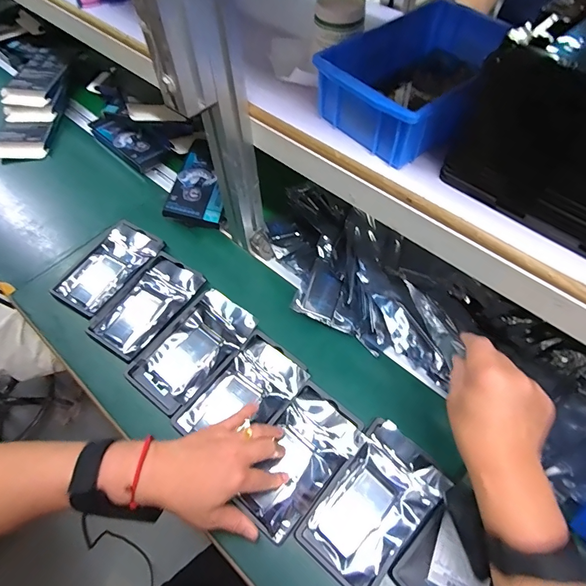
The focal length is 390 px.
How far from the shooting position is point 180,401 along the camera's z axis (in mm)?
483

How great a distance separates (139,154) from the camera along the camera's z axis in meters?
0.710

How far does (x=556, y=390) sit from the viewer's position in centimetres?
45.0

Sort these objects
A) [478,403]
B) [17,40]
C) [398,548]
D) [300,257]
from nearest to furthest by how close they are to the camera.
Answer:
1. [478,403]
2. [398,548]
3. [300,257]
4. [17,40]

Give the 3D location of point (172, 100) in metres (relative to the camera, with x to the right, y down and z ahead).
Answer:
(-0.119, -0.190, 0.385)

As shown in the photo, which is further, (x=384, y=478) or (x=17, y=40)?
(x=17, y=40)

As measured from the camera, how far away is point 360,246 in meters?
0.558

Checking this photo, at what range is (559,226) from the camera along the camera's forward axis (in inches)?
12.72

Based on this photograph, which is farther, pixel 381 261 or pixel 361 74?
pixel 381 261

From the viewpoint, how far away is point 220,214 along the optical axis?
639 millimetres

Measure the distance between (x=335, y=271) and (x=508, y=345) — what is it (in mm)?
240

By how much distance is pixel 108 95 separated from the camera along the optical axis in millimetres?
752

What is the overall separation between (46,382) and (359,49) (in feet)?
3.880

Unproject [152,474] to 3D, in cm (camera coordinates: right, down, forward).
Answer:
(-12.8, 16.6, 35.6)

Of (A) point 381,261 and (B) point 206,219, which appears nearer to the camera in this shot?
(A) point 381,261

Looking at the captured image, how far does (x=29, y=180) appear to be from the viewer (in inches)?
27.89

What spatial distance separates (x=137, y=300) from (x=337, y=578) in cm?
42.7

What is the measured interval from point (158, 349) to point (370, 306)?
0.958 ft

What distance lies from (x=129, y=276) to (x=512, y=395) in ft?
1.692

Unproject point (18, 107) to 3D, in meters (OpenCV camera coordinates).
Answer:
(-0.550, -0.372, 0.781)

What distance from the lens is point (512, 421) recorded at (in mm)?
307

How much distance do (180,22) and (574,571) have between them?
525mm

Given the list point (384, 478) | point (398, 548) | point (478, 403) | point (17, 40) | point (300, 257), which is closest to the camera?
point (478, 403)
